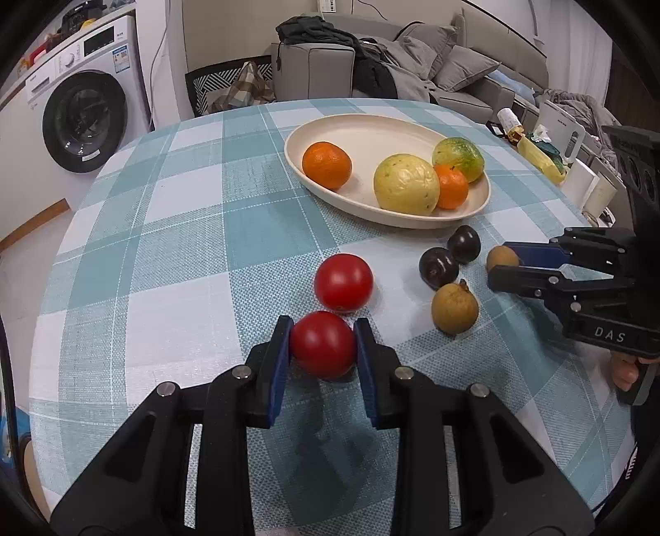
<question>Looking at the green-yellow fruit at <406, 185> and the red tomato at <321, 341>, which would measure shorter in length if you took a ruler to it?</question>
<answer>the red tomato</answer>
<question>Going by the image alone, is the small brown fruit at <454, 308> on the right or the left of the red tomato at <321, 341>?</question>
<answer>right</answer>
<question>From the green-yellow fruit at <406, 185>, in which camera directions and by how much does the small brown fruit at <454, 308> lie? Left/right, up/down, forward/back please. Roughly is fine.</question>
<answer>2 centimeters to the right, 7 centimeters down and 3 centimeters back</answer>
<question>Does the red tomato at <321, 341> have to move farther from or closer to the camera to get to the green-yellow fruit at <406, 185>?</question>
<answer>farther</answer>
<question>To get to the red tomato at <321, 341>, what vertical direction in the photo does the green-yellow fruit at <406, 185> need to move in?</question>
<answer>down</answer>
